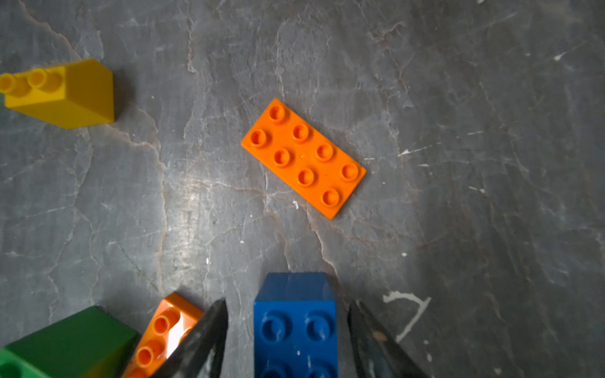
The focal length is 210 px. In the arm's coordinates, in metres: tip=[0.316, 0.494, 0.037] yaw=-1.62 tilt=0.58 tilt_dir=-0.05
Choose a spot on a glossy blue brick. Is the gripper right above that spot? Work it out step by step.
Glossy blue brick: pixel (294, 324)
Spot straight below the gripper: (292, 310)
Gap right in the image ≈ 0.001 m
Gap up in the image ≈ 0.004 m
Image right, in the arm's axes = (cos(yaw), sin(yaw)) = (cos(-1.62), sin(-1.62)) = (-0.049, -0.999)
Image up, in the arm's axes = (-sin(yaw), cos(yaw)) = (0.999, -0.049)
Move = gap right · image right + gap up · image up = 0.001 · (-0.049, -0.999) + 0.004 · (0.999, -0.049) = (0.004, -0.001) m
Target = tip + move = (0.316, 0.494) + (0.004, -0.001) = (0.320, 0.493) m
Distance to move = √(0.004² + (-0.001)²) = 0.004 m
Lined up (within 0.02 m)? 0.004 < 0.02, so yes
